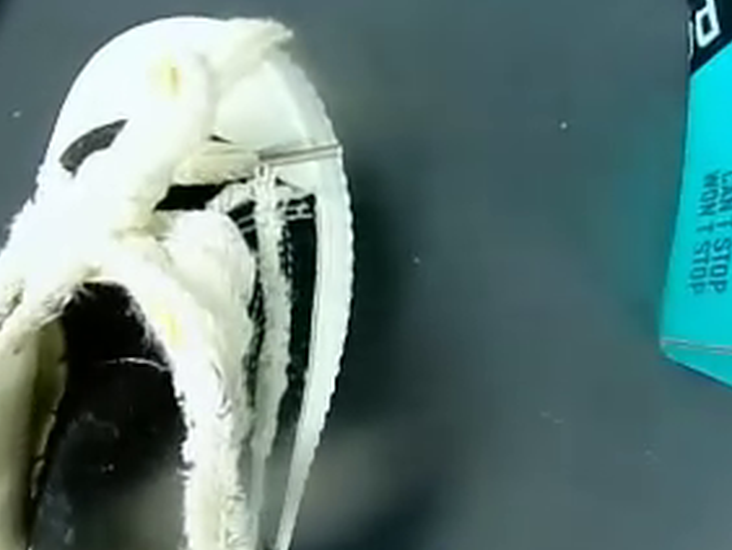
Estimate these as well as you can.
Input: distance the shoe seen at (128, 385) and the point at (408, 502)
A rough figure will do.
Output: 110 mm
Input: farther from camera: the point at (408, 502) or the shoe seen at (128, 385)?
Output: the point at (408, 502)
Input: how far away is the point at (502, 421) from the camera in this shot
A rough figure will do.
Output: 186 mm
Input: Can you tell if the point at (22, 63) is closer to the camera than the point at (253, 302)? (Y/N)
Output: N
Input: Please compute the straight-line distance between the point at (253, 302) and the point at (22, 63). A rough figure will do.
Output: 165 mm
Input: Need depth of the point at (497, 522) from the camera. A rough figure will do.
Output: 183 mm
